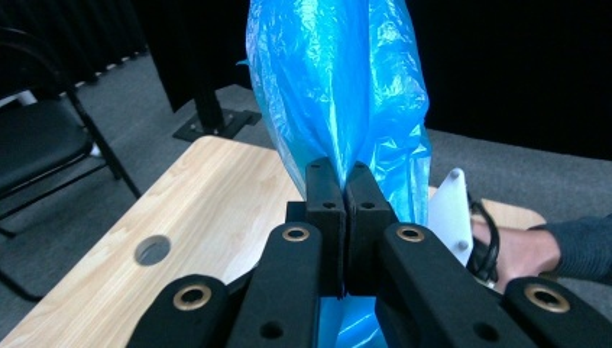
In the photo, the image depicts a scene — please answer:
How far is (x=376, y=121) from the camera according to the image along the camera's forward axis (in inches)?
5.22

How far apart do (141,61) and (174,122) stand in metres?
0.895

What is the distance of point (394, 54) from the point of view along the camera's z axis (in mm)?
140

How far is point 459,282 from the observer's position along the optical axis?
58 millimetres

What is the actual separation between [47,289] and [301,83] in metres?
1.346

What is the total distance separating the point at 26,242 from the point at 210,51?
1052 millimetres

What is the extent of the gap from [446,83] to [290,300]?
126.6 cm

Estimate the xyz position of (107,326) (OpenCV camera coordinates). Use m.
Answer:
(-0.234, 0.181, 0.368)

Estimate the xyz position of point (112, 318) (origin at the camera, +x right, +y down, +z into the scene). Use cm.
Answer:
(-23.4, 17.4, 37.5)

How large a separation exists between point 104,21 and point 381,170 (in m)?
2.544

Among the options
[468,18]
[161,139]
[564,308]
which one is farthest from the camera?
[161,139]

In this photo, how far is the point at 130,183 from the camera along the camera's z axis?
1.068 m

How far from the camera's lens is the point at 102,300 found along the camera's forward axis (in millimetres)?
391

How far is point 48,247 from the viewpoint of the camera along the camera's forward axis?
1164 mm

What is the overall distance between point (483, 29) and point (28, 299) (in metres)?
1.689

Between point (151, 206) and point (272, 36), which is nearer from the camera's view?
point (272, 36)

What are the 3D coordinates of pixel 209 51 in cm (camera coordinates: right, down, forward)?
(-43.5, -55.0, 140.8)

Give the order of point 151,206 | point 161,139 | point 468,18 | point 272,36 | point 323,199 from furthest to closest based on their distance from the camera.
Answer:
1. point 161,139
2. point 468,18
3. point 151,206
4. point 272,36
5. point 323,199

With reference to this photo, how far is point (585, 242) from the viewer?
30.9cm

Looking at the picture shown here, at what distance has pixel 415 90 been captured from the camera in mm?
137

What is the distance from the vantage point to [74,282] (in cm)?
41.0

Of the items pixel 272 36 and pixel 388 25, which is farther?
pixel 388 25

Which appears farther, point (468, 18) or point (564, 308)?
point (468, 18)
